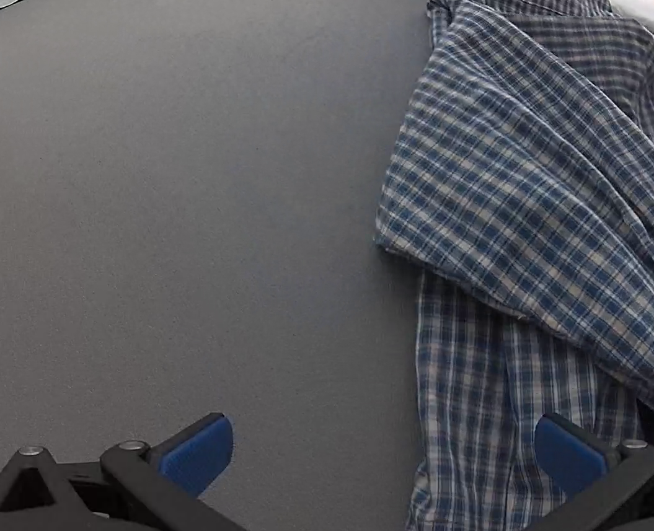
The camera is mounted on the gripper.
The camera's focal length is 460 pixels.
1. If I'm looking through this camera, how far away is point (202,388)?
21.4 centimeters
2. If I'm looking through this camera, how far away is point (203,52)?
33.5 centimeters
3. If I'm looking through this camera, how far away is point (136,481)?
7.8 centimeters
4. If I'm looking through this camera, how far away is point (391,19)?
36.0 centimeters
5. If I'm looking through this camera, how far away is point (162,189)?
26.9 centimeters
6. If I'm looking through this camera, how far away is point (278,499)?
19.0 centimeters
